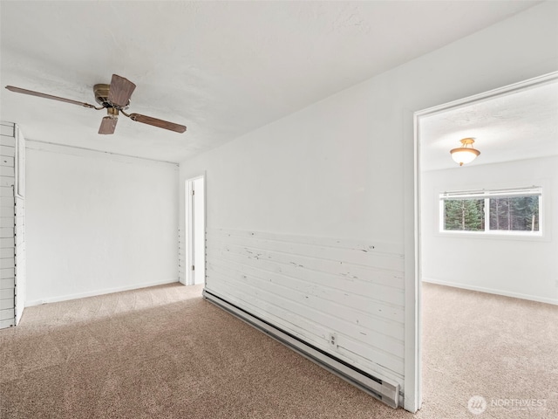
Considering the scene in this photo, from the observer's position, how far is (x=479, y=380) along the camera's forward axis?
2.18m

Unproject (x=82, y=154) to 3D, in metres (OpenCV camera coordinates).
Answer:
(-3.17, -0.89, 4.27)

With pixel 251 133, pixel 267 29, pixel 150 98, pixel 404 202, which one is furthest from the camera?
pixel 251 133

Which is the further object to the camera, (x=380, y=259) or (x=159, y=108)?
(x=159, y=108)

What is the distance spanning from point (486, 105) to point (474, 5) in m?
1.40

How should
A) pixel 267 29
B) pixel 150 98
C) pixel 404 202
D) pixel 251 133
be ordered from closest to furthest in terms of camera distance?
pixel 267 29 < pixel 404 202 < pixel 150 98 < pixel 251 133

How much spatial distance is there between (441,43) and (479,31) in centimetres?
19

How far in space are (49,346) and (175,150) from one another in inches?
116

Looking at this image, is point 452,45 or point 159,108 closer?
point 452,45

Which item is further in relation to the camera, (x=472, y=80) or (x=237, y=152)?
(x=237, y=152)

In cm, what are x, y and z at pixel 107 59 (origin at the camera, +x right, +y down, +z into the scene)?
(-116, -101, 180)

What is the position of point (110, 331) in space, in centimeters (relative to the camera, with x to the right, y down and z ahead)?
(-196, 141, 308)

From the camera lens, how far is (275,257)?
2980mm

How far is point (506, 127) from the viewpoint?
3.06 m

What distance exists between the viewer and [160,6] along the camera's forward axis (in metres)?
1.35

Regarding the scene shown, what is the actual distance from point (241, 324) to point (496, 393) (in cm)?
247

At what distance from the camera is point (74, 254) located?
13.9 ft

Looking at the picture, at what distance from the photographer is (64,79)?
6.78 feet

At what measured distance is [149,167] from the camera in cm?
501

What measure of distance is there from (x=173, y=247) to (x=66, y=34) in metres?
4.26

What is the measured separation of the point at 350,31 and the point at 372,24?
0.41ft

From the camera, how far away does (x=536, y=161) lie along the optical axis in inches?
171

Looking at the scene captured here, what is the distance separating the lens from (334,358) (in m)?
2.32
